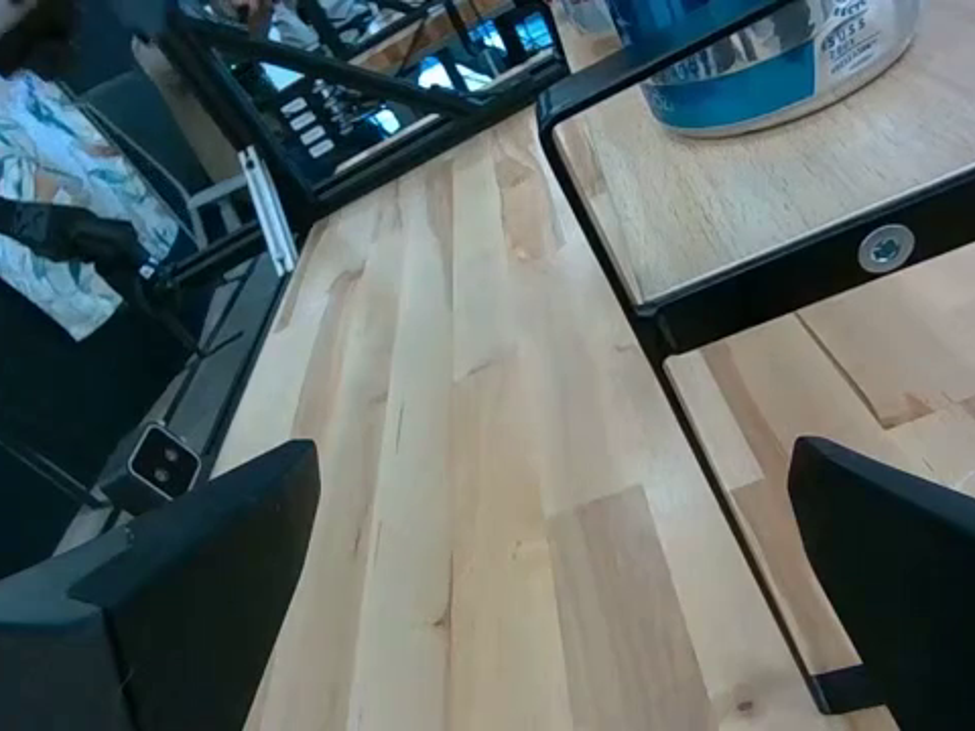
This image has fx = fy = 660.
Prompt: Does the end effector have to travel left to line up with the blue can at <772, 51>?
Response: no

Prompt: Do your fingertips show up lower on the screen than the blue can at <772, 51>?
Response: yes

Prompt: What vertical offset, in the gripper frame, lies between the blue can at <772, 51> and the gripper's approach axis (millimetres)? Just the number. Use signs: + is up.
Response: 67

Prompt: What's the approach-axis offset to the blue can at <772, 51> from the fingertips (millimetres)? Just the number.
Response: 33

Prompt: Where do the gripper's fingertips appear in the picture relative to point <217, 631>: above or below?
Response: above

